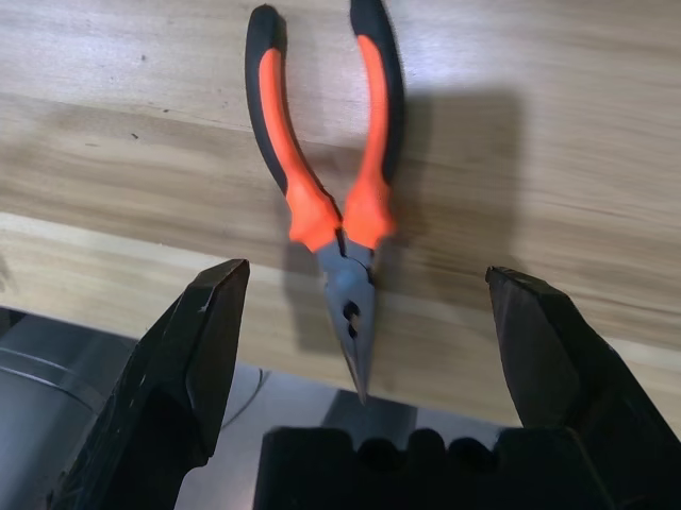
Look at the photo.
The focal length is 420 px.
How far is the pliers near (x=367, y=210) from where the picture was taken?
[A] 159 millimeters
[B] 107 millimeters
A
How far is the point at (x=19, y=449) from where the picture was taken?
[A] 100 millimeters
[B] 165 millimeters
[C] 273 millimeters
C
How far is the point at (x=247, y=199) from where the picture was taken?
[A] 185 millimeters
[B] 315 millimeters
A
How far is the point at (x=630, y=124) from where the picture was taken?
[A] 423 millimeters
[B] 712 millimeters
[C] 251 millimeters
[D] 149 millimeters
D
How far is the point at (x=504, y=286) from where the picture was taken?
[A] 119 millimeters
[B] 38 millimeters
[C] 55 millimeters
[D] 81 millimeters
A
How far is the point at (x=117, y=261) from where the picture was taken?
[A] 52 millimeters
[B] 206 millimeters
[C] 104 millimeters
B
